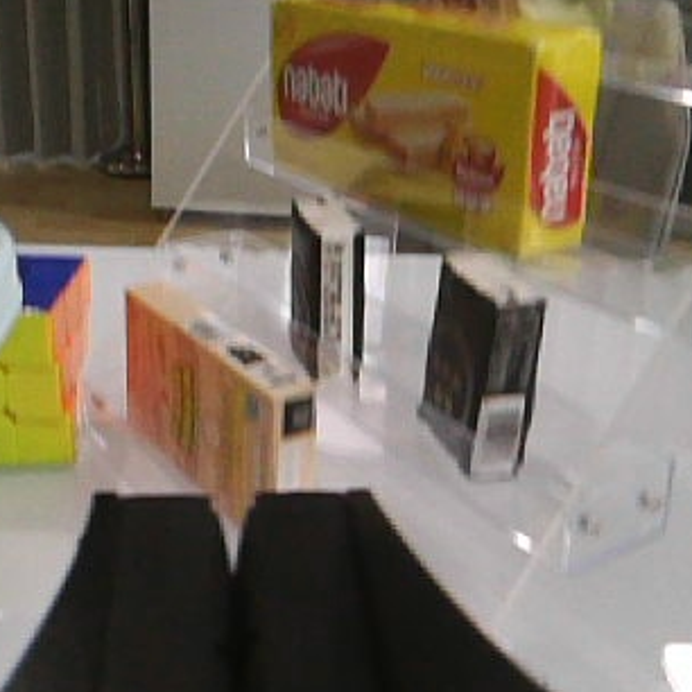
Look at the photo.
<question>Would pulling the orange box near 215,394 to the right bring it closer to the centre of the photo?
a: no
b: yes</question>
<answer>b: yes</answer>
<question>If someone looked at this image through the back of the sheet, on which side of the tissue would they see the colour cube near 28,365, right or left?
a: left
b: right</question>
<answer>b: right</answer>
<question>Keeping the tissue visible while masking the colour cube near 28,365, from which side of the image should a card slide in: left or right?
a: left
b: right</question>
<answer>a: left</answer>
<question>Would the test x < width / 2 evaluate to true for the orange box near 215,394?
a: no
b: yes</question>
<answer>b: yes</answer>
